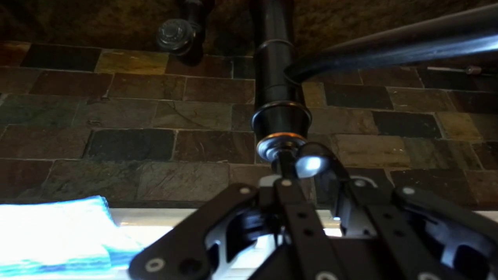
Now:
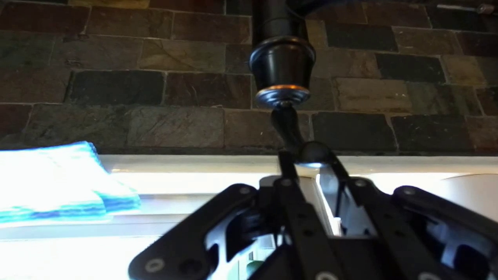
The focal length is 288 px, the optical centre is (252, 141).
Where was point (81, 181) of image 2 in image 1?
[91, 234]
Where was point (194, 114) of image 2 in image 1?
[201, 169]
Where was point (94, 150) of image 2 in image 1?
[106, 204]
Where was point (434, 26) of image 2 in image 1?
[426, 86]
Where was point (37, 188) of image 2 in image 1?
[49, 241]
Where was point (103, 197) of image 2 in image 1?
[110, 251]
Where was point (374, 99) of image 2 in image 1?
[373, 154]
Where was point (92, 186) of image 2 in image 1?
[100, 239]
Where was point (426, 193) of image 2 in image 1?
on the gripper
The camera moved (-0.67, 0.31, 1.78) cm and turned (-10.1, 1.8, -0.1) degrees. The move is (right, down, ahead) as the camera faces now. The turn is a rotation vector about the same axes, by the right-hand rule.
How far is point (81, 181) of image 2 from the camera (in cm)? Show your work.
Match in image 1: (91, 234)
Lens distortion: small
With the camera's turn undone = (91, 234) rotated by (10.1, -1.8, 0.1) degrees = (86, 181)
Parallax in x = 86 - 81 = 5 px, too small to triangulate
Estimated depth ≈ 26.2 cm
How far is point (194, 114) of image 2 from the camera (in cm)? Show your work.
Match in image 1: (201, 169)
Lens distortion: small
With the camera's turn undone = (201, 169) rotated by (10.1, -1.8, 0.1) degrees = (192, 118)
Parallax in y = 118 - 114 = 4 px, too small to triangulate
Estimated depth ≈ 32.4 cm
